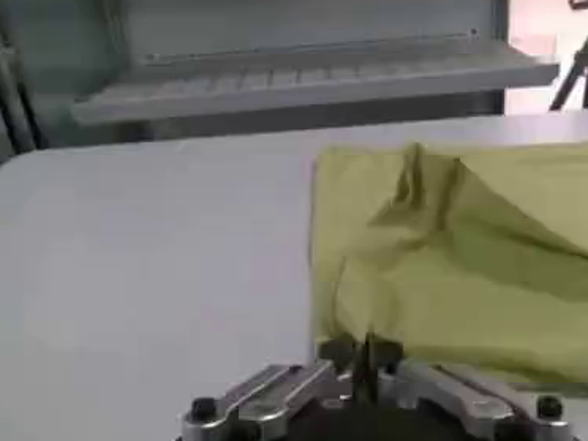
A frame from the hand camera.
the spot at pixel column 87, row 365 depth (from camera) = 23.5 centimetres
the spot at pixel column 41, row 327 depth (from camera) = 26.5 centimetres
the spot at pixel column 242, row 70 depth (from camera) = 112.0 centimetres
the spot at pixel column 345, row 302 depth (from camera) = 24.5 centimetres
the spot at pixel column 561, row 318 depth (from camera) = 22.5 centimetres
the spot at pixel column 135, row 21 depth (from camera) = 125.5 centimetres
depth at the spot at pixel column 242, row 313 = 25.7 centimetres
